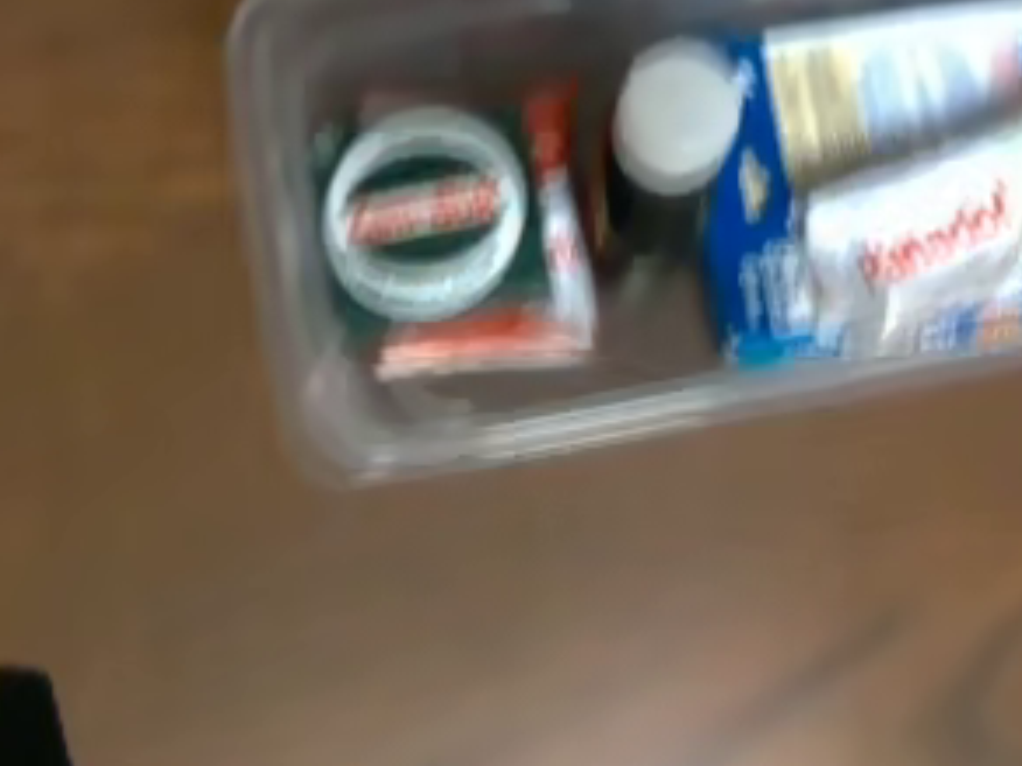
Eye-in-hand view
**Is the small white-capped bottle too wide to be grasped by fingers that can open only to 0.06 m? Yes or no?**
no

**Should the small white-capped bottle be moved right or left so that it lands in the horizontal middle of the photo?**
left

